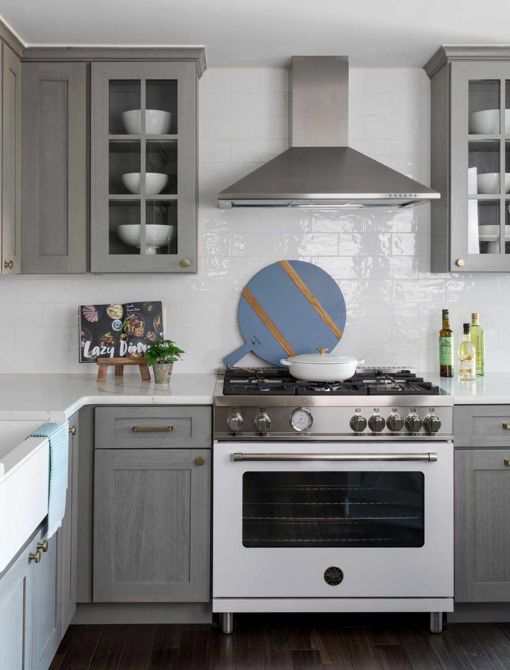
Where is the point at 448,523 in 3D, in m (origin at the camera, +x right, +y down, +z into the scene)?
(0.77, 0.75, 2.26)

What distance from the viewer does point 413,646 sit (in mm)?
2211

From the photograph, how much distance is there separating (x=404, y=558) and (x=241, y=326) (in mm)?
1288

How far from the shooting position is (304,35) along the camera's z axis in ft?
8.16

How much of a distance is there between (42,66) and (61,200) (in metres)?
0.59

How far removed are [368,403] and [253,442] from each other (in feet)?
1.56

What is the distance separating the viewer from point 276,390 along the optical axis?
2.29 metres

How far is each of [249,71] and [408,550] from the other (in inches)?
91.2

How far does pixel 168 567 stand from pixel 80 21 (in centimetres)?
224

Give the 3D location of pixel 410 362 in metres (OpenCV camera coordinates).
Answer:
(0.80, 0.14, 2.92)

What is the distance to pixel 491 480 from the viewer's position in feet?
7.51

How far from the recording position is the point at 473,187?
2609 mm

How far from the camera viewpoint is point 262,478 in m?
2.25

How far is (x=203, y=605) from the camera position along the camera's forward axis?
7.71ft

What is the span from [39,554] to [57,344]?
4.63 feet

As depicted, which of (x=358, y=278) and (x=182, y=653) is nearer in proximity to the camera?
(x=182, y=653)

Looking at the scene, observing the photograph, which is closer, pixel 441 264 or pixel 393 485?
pixel 393 485

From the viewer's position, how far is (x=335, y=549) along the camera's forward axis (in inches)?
88.8

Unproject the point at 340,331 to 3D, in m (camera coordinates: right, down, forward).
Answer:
(0.43, -0.02, 2.88)

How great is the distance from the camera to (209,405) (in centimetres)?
226

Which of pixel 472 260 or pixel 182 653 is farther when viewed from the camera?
pixel 472 260
